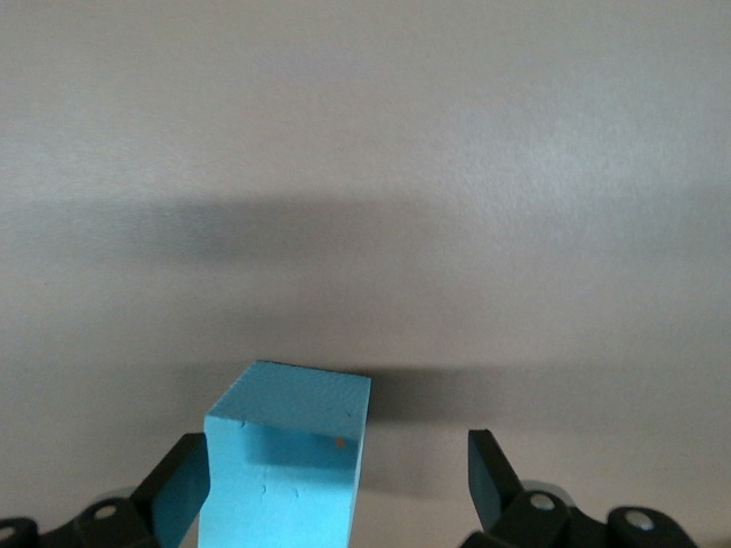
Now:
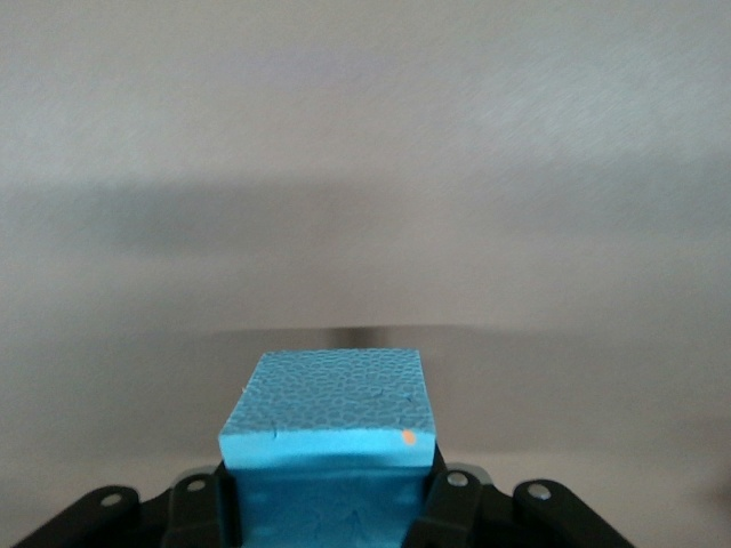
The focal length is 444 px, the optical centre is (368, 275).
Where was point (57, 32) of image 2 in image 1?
out of view
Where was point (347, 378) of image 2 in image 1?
moved
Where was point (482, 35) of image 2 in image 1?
[139, 256]
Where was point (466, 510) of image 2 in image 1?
on the gripper
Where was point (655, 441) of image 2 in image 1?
out of view
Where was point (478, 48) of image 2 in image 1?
[136, 265]
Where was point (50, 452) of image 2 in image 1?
out of view
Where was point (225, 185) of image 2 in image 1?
out of view
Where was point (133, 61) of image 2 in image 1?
out of view
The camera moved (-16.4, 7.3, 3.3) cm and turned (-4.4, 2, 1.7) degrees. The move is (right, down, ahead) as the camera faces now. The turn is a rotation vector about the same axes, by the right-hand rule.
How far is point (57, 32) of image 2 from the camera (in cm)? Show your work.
In image 1: out of view, so can't triangulate
Estimated depth ~ 18.0 cm
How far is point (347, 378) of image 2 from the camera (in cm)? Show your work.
In image 1: it moved, so can't triangulate
Estimated depth ~ 14.4 cm
